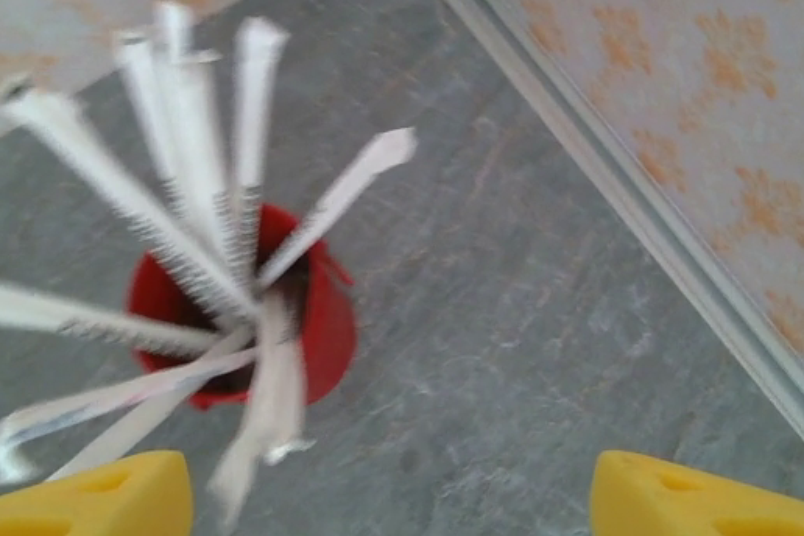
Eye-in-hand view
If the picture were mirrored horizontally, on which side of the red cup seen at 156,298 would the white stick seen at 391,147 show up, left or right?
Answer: left
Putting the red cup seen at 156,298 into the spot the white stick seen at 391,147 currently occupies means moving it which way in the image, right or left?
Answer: right
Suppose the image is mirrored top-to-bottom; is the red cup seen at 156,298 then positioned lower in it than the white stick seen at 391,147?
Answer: no
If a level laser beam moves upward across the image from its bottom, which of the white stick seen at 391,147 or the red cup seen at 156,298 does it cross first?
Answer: the red cup
